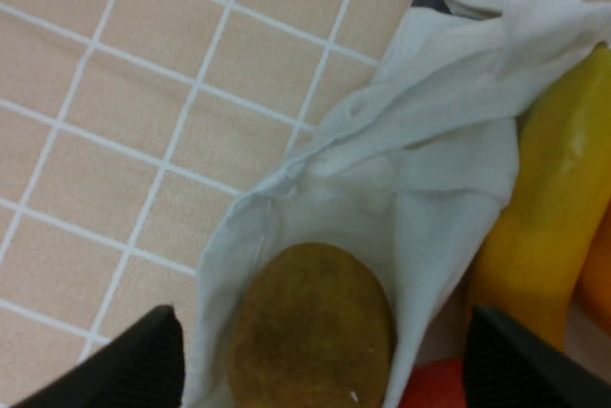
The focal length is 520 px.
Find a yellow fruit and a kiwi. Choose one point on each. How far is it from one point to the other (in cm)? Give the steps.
Yellow fruit: at (561, 195), depth ~ 16.0 cm
Kiwi: at (313, 332), depth ~ 13.8 cm
Gap in the image plane ~ 8.4 cm
Depth gap = 16.0 - 13.8 = 2.2 cm
Straight-line distance = sqrt(gap in the image plane**2 + depth gap**2) = sqrt(8.4**2 + 2.2**2) = 8.7 cm
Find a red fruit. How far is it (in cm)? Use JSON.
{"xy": [434, 389], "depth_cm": 15.5}
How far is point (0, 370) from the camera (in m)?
0.212
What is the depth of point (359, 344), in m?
0.140
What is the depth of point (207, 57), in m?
0.226
